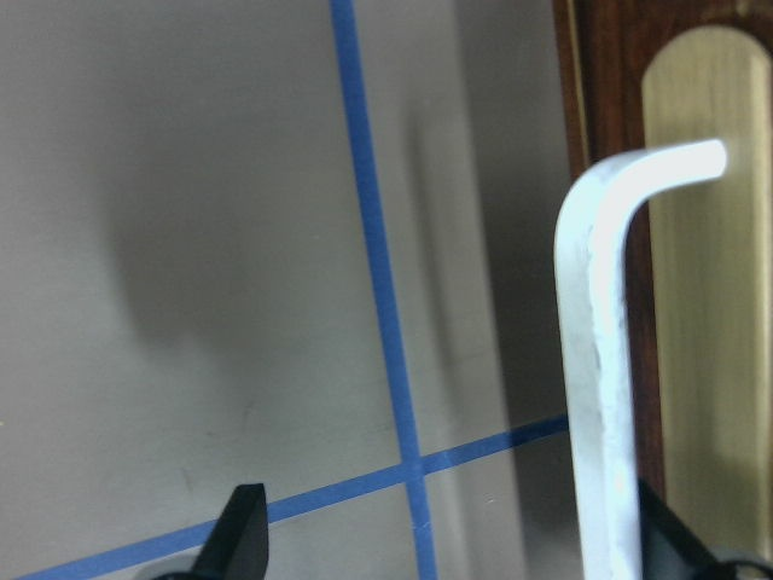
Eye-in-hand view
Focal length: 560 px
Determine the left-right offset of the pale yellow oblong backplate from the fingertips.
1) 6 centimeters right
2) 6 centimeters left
1)
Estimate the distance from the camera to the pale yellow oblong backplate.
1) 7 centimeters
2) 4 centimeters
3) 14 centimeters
3)
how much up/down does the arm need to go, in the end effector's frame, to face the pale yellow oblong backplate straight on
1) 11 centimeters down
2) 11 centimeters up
2)
